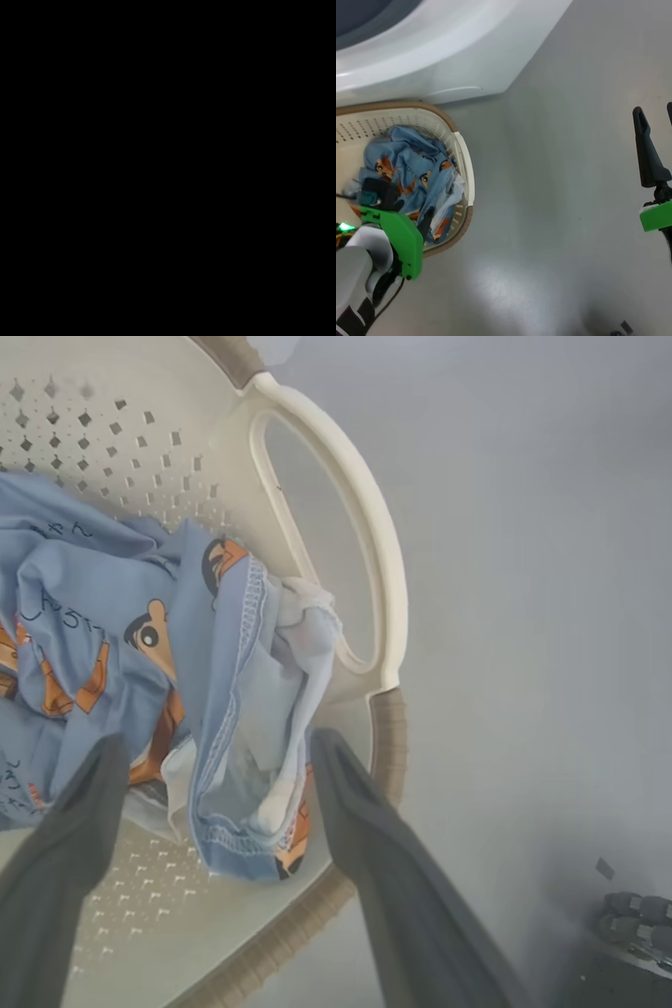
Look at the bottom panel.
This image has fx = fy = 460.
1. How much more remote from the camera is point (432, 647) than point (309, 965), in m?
About 0.074 metres.
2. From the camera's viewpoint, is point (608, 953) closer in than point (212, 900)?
No.
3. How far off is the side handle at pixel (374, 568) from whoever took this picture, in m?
About 0.155 metres.
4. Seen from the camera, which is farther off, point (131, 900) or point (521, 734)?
Point (521, 734).
